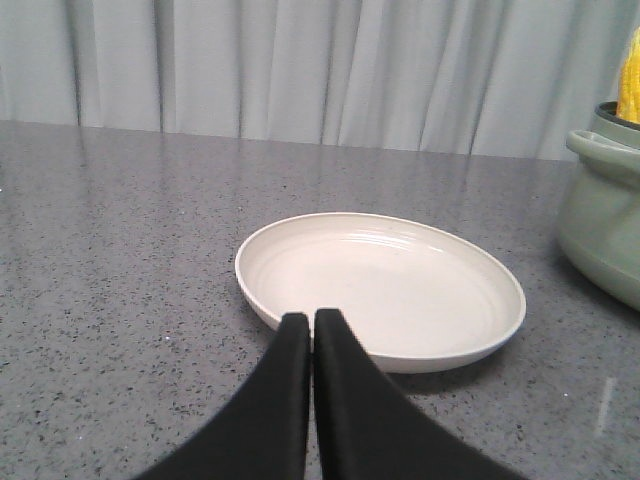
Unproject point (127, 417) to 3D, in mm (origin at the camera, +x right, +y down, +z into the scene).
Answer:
(-88, 97, 243)

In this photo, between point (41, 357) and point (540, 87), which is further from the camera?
point (540, 87)

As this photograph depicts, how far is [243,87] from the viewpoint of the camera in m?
0.77

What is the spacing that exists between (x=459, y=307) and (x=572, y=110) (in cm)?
60.1

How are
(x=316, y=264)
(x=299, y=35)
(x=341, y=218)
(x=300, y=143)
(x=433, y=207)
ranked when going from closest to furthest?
(x=316, y=264), (x=341, y=218), (x=433, y=207), (x=299, y=35), (x=300, y=143)

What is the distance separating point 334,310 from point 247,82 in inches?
27.25

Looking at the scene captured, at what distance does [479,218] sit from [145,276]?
0.35 meters

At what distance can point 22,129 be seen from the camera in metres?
0.72

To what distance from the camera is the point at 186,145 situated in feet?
2.33

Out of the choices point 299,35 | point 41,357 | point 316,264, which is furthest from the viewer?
point 299,35

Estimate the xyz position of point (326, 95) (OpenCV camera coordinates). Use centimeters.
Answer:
(2.9, -19.4, 77.4)

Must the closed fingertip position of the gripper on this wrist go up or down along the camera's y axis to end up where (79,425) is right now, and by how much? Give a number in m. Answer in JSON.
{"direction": "down", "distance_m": 0.069}

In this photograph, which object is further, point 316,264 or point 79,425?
point 316,264

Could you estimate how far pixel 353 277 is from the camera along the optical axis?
14.72 inches

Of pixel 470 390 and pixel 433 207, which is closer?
pixel 470 390

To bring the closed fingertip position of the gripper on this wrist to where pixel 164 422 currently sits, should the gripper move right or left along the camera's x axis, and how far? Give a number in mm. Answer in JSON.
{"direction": "left", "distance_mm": 70}

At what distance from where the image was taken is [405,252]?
41.4 cm

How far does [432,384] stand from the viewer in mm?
281

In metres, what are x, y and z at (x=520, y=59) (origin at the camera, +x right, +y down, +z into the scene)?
(0.317, -0.238, 0.742)

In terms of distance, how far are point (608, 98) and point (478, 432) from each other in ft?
2.33

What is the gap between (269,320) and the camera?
0.938 ft

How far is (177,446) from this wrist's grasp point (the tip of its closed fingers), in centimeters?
14.6

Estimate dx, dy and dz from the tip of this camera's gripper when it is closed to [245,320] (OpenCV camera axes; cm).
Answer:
(-4.1, 3.7, 20.4)

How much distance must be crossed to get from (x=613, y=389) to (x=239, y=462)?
306 millimetres

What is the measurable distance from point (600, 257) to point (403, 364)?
0.20 metres

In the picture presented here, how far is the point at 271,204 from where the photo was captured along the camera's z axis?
20.72 inches

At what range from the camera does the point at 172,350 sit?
292mm
